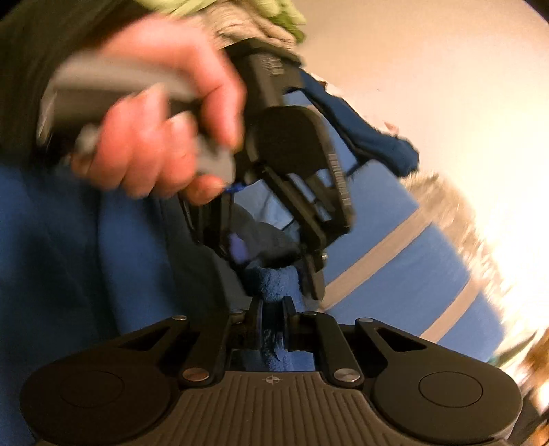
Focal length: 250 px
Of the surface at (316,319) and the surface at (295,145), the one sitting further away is the surface at (295,145).
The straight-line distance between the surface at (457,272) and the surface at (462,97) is 662 mm.
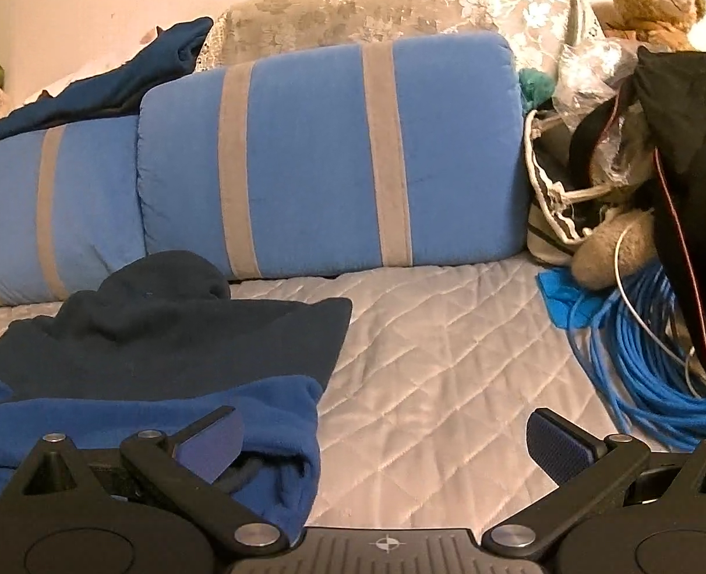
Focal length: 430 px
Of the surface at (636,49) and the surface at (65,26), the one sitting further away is the surface at (65,26).
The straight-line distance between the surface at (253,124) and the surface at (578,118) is 422 mm.
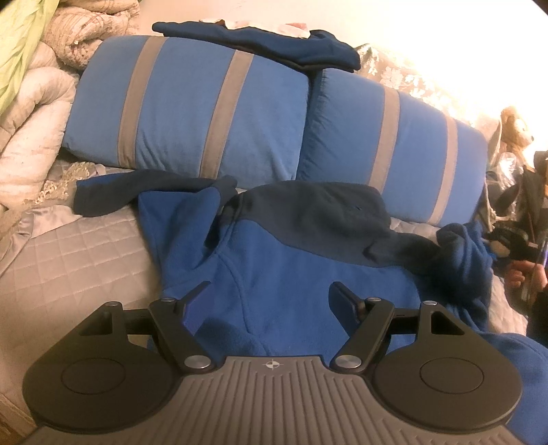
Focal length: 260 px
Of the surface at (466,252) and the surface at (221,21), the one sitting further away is the surface at (221,21).
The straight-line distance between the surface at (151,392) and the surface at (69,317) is 260 mm.
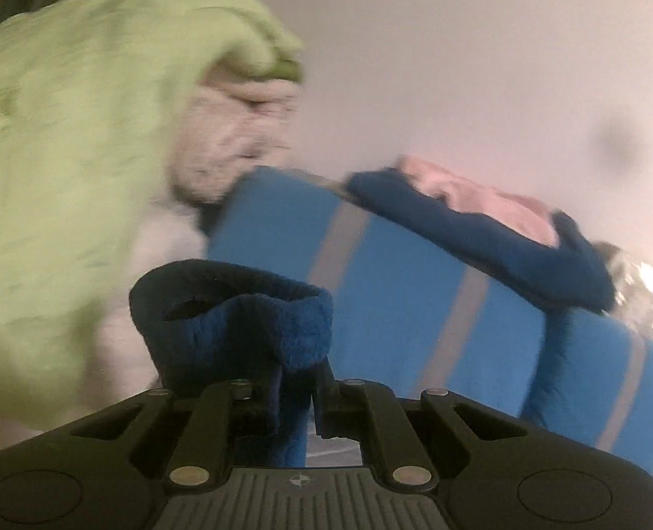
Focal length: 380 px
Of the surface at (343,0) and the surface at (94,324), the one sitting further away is the surface at (343,0).
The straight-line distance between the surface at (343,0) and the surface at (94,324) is 883 mm.
